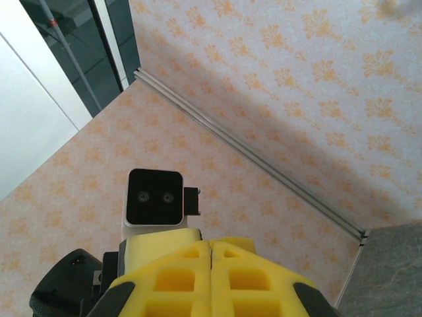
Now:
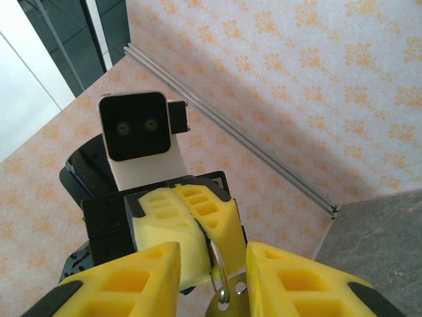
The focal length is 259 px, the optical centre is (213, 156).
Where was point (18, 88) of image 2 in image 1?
[42, 116]
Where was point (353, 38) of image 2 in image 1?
[371, 46]
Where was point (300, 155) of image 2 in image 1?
[320, 175]
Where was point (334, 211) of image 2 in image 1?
[363, 236]
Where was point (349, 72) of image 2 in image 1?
[369, 84]
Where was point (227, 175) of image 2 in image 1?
[242, 198]
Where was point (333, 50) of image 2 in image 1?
[349, 61]
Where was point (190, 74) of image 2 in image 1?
[200, 95]
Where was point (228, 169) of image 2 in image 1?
[243, 192]
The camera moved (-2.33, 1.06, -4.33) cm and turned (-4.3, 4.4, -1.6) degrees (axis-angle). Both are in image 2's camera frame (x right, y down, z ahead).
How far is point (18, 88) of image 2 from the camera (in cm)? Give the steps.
In image 1: (42, 116)
Lens distortion: small
Corrected for the turn = (42, 116) rotated by (4.3, -4.4, 1.6) degrees = (10, 87)
Parallax in x = 10 - 18 = -8 px, too small to triangulate
Depth by eye: about 202.0 cm
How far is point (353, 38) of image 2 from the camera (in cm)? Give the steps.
In image 1: (371, 46)
Lens distortion: small
Corrected for the turn = (371, 46) rotated by (4.3, -4.4, 1.6) degrees = (353, 32)
Parallax in y = 32 - 38 = -6 px, too small to triangulate
Depth by eye: about 45.4 cm
